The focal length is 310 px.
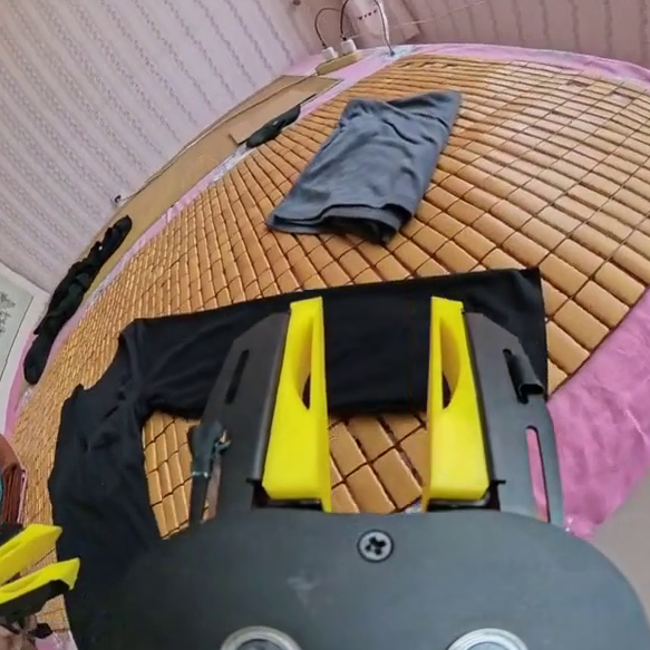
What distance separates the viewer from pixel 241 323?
39.1cm

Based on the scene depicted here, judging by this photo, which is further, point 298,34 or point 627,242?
point 298,34

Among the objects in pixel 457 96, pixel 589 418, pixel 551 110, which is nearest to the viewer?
pixel 589 418

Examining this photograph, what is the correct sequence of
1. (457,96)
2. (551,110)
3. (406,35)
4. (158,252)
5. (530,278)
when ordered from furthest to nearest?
(406,35), (158,252), (457,96), (551,110), (530,278)

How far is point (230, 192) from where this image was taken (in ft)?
2.241

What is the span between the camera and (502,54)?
46.0 cm

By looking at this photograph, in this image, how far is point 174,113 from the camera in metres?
1.440

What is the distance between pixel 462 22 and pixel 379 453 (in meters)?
1.750

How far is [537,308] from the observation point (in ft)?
0.674

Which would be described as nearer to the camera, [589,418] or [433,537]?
[433,537]

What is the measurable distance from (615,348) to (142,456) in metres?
0.521

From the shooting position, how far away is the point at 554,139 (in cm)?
27.5

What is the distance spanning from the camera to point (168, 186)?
3.662 feet

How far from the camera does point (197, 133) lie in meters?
1.559

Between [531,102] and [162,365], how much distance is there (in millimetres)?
698

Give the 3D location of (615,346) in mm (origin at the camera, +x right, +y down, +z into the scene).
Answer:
(207, 20, 161)

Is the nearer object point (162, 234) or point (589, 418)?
point (589, 418)

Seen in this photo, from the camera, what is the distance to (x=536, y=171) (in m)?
0.268

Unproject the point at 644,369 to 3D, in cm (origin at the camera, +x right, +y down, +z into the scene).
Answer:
(22.1, 3.8, 14.3)

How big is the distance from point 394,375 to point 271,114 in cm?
106.0

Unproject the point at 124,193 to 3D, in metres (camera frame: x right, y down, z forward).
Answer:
(-1.250, -0.752, 1.609)

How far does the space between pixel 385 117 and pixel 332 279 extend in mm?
348

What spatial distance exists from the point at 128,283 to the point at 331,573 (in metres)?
0.893
